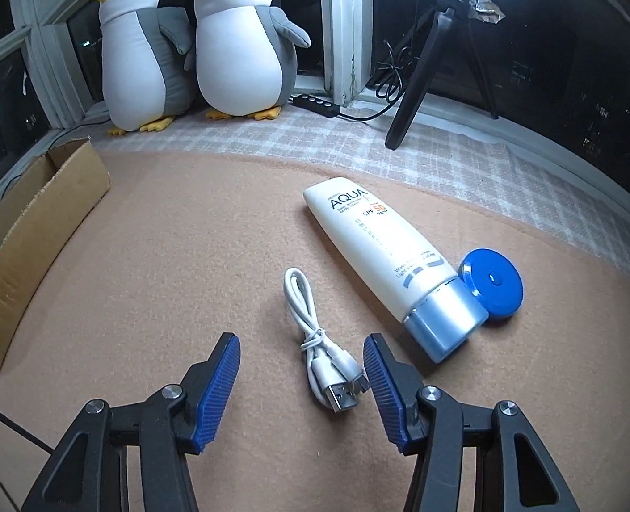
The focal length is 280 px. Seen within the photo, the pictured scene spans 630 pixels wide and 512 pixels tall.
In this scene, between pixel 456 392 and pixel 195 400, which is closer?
pixel 195 400

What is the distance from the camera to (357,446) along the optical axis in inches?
4.38

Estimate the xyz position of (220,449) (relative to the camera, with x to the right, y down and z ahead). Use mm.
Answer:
(-47, 99, 110)

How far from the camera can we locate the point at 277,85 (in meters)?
0.278

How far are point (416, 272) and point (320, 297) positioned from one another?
0.058 metres

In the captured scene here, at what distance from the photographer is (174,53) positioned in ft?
0.888

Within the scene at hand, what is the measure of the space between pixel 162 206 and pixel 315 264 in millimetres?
152

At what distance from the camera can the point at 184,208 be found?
0.214 m

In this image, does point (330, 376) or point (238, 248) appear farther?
point (238, 248)

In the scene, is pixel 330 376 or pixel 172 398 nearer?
pixel 172 398

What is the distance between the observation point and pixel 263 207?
0.687ft

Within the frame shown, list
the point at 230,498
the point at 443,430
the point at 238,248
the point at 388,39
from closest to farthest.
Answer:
the point at 443,430, the point at 230,498, the point at 238,248, the point at 388,39

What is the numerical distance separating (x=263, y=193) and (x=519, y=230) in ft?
0.738

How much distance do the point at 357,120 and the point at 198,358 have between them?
0.296 m

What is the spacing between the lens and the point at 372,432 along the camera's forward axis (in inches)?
4.55

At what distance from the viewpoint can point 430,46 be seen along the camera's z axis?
0.616 feet

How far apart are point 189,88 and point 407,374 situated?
1.386 feet

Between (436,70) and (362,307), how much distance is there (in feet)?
0.773

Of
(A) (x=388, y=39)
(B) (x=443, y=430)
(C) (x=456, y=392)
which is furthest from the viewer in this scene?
(A) (x=388, y=39)

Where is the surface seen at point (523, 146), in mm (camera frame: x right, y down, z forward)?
(293, -155, 281)

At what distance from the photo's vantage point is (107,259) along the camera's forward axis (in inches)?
7.27

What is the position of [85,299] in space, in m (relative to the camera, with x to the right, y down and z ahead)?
(-0.183, 0.032, 0.161)

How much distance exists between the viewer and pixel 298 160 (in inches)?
9.64
